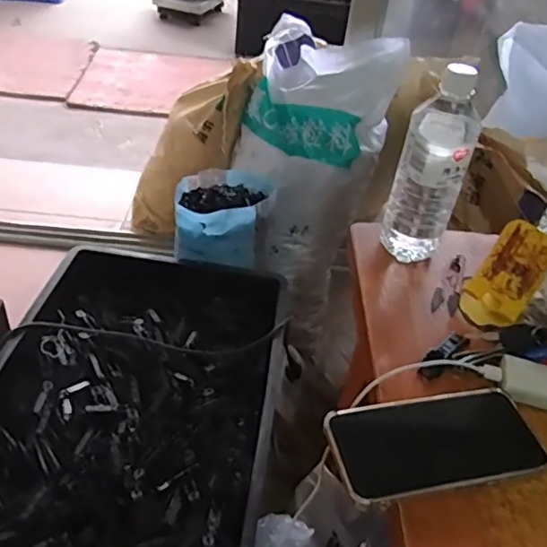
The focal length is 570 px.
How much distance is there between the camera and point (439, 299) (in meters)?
0.612

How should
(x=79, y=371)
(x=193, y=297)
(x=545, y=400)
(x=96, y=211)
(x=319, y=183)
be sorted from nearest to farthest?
(x=545, y=400) < (x=79, y=371) < (x=193, y=297) < (x=319, y=183) < (x=96, y=211)

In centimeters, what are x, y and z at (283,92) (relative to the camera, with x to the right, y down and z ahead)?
(2.2, -38.4, 120.2)

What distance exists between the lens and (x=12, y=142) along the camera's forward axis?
83.89 inches

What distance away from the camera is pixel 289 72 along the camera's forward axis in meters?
1.279

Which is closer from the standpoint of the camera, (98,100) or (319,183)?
(319,183)

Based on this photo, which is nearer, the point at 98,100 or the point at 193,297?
the point at 193,297

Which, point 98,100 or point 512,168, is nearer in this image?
point 512,168

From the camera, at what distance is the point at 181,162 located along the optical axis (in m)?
1.376

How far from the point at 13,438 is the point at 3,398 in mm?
78

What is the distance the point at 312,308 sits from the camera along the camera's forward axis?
52.75 inches

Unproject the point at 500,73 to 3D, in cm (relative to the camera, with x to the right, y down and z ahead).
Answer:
(64.4, -56.8, 160.3)

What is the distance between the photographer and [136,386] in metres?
0.885

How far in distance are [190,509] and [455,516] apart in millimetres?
451

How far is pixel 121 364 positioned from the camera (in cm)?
91.0

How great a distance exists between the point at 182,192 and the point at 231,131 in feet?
0.825

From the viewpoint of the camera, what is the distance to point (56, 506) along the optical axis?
73.5 centimetres

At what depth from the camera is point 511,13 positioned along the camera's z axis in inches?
68.62

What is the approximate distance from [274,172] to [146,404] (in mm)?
559

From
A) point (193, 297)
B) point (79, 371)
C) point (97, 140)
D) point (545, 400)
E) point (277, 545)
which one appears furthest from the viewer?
point (97, 140)

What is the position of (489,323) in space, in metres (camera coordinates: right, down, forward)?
(0.220, 0.051, 0.578)

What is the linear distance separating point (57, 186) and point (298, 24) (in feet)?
3.328

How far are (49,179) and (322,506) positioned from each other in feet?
4.947
